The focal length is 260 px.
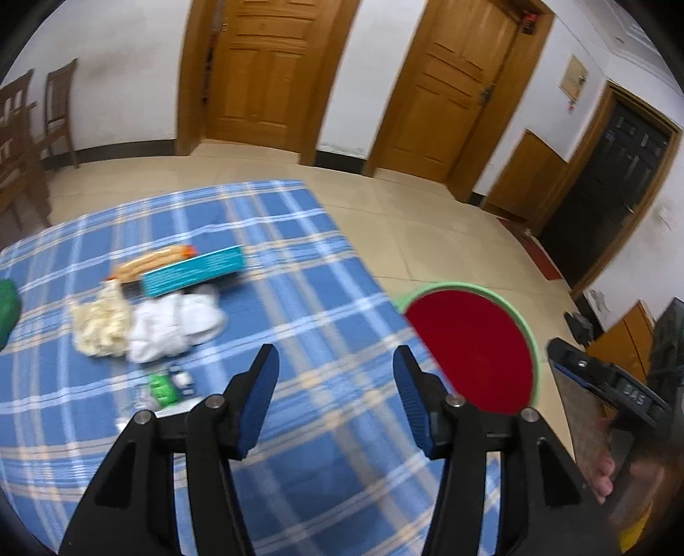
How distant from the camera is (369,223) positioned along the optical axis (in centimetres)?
138.5

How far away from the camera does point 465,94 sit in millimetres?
1501

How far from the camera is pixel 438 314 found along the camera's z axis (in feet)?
1.322

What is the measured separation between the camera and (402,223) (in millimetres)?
1483

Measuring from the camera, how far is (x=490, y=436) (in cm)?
6.1

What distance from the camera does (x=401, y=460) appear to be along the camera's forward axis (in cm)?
16.6

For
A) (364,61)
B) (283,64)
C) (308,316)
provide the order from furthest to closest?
(283,64) > (364,61) > (308,316)

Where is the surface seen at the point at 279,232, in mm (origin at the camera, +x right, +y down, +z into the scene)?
(-71, -59, 302)

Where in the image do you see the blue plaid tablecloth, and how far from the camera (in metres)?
[307,264], 0.279 metres

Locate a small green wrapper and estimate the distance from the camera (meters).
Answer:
(165, 389), 0.143 meters

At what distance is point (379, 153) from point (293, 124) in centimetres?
64.6

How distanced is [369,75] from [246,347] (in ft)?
5.471

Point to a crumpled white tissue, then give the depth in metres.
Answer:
(175, 323), 0.163 metres

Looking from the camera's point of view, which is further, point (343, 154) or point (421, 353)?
point (343, 154)

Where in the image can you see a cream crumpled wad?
(100, 327)

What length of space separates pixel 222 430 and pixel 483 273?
1.611 m

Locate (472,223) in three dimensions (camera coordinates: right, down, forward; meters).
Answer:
(1.031, -0.460, 1.811)

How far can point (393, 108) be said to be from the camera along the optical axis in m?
1.407

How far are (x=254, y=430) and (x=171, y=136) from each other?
1.965 m

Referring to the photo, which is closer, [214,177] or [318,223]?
[318,223]

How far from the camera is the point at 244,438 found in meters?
0.067

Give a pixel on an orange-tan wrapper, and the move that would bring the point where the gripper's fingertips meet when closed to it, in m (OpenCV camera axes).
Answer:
(150, 258), offset (-0.166, -0.056, 0.056)

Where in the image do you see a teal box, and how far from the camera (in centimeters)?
[193,273], 18.3 centimeters
